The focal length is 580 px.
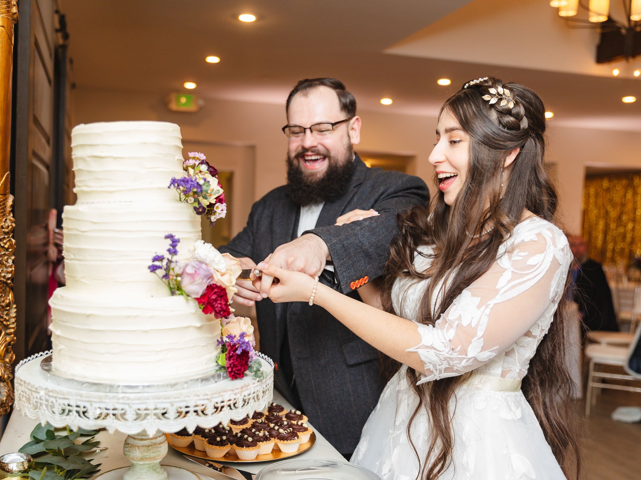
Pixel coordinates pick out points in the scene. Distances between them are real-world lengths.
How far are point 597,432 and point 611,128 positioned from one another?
21.8 ft

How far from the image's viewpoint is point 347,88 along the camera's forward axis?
7.66 m

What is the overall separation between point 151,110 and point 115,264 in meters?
7.41

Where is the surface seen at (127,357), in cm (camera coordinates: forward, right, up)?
(115, -38, -23)

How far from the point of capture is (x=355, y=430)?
219 cm

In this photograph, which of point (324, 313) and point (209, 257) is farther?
point (324, 313)

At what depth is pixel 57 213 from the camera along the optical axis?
11.5ft

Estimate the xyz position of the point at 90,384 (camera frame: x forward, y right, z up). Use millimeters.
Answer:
(1149, -454, -285)

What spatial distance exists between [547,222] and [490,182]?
0.64 ft

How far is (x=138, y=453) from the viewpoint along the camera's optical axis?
1240 mm

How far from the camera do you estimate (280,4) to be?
15.3ft

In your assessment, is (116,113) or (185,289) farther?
(116,113)

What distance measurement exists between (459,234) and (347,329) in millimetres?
658

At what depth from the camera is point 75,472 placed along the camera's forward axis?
1.37 m

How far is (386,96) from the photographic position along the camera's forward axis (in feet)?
26.2

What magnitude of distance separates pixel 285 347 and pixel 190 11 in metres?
3.57

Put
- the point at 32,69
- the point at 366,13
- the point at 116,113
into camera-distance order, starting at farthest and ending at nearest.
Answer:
the point at 116,113
the point at 366,13
the point at 32,69

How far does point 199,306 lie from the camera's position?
118 centimetres

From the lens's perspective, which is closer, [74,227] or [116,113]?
[74,227]

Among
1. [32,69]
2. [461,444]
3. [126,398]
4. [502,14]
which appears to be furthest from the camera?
[502,14]

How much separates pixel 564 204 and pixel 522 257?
8.86 meters

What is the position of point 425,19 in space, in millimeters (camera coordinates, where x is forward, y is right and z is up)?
(5006, 911, 1910)

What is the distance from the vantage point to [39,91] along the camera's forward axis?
254 cm
